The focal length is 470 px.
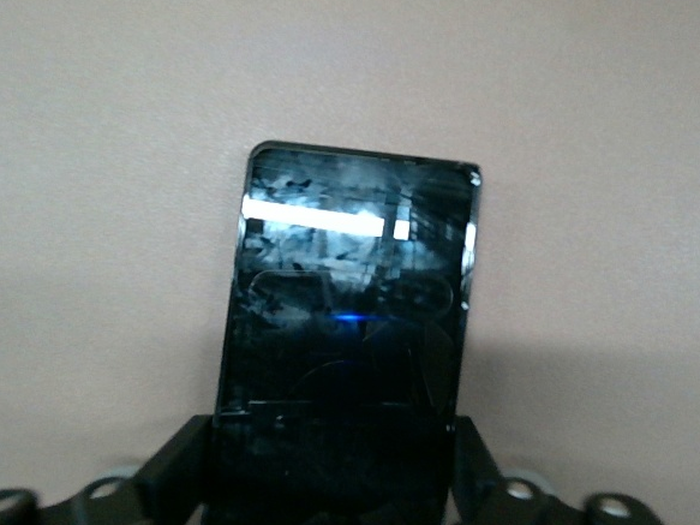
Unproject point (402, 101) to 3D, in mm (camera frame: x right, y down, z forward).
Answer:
(18, -54, 156)

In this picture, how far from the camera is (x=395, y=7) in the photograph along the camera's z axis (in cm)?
15.7

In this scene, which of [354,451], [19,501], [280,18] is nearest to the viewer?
[19,501]

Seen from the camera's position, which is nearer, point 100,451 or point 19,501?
point 19,501

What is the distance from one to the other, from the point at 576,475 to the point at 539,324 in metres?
0.050

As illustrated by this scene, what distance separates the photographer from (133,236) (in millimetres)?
156

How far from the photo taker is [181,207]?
0.156 metres

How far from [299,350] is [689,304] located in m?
0.129

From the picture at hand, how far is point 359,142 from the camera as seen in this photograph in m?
0.155

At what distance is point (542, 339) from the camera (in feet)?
0.495

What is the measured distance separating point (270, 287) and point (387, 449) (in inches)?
2.32

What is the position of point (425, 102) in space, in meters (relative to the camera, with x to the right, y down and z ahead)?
(0.026, -0.054, 0.155)

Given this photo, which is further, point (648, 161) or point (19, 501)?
point (648, 161)

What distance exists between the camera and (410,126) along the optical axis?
0.155 meters

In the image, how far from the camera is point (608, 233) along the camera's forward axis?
0.152m

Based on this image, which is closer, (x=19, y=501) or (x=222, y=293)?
(x=19, y=501)

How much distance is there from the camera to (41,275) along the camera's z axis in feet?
0.514

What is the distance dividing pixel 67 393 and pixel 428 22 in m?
0.173

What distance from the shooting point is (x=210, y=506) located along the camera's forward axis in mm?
136

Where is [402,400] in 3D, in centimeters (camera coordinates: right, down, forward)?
(1.6, 4.1, 13.7)

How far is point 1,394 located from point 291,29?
15.5cm

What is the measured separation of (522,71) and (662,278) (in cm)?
8.4

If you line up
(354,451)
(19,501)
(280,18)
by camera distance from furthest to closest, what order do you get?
(280,18)
(354,451)
(19,501)
